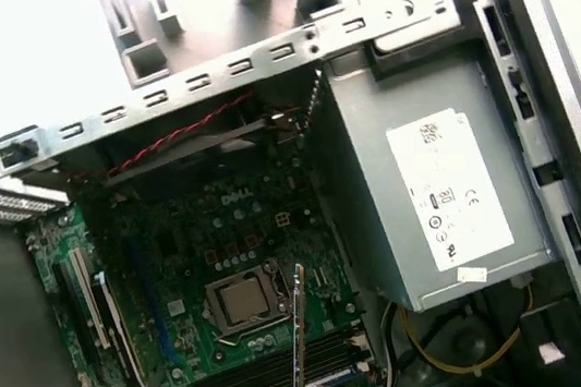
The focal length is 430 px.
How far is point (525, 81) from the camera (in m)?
0.214
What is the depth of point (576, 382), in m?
0.254
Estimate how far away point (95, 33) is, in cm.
37.8
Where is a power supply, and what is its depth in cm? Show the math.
Position in the image: (437, 208)
Edge pixels: (392, 75), (465, 292)
Span in the image = sqrt((465 - 392)^2 + (292 - 75)^2) = 229 px
True span: about 11.9 cm
Depth = focal length * true span / span in the image = 430 * 11.9 / 229 = 22.3 cm
